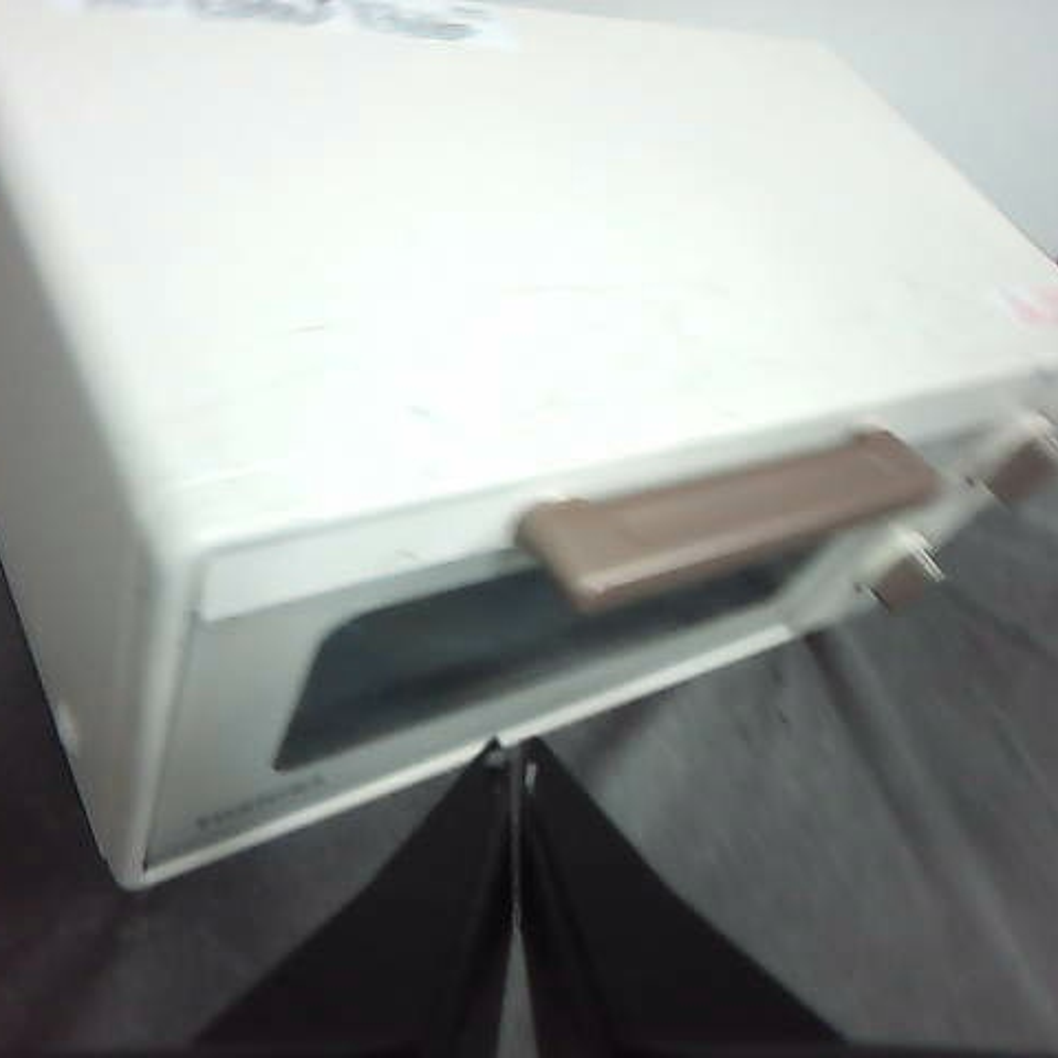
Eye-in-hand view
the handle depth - 235 mm
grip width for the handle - 25 mm
